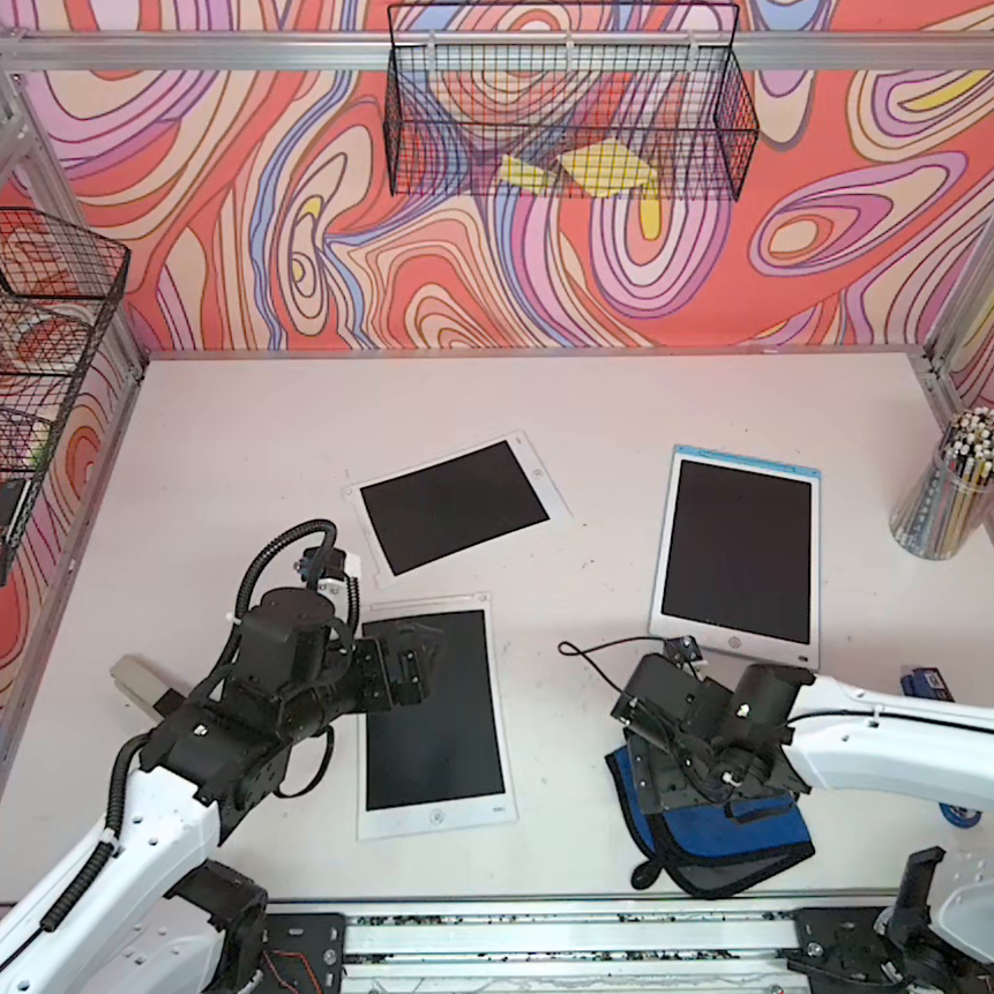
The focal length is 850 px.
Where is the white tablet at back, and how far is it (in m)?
(470, 500), 1.073 m
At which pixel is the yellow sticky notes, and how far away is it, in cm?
(603, 169), 93.0 cm
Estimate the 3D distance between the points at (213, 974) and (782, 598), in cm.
67.4
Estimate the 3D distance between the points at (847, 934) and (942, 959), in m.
0.126
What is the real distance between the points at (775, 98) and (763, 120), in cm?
2.6
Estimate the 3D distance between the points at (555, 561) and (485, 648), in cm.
14.3
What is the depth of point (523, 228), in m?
1.117
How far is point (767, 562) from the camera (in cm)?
100.5
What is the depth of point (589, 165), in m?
0.927
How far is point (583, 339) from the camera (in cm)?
126.2
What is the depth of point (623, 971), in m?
0.751
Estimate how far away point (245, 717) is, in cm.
62.1
